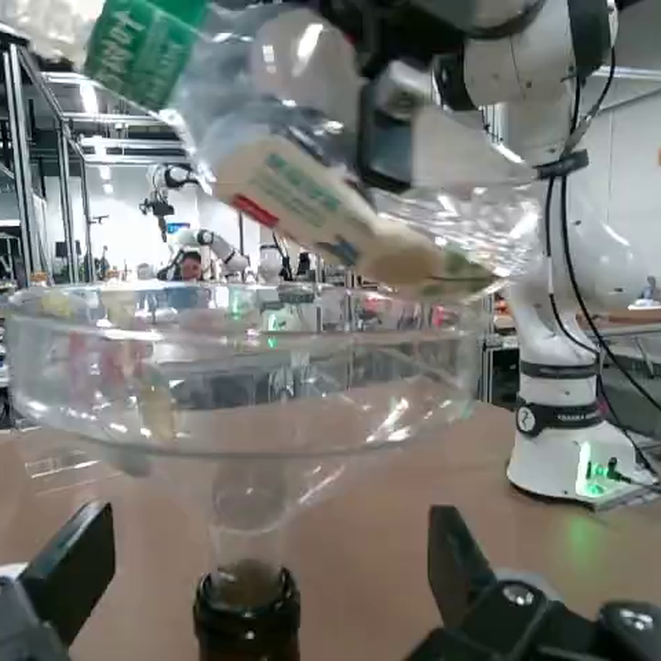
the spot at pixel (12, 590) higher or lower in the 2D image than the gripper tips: lower
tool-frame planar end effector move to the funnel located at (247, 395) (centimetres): left 0.1, up 4.7
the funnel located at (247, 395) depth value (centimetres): 9.8
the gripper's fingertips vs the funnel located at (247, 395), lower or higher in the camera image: lower
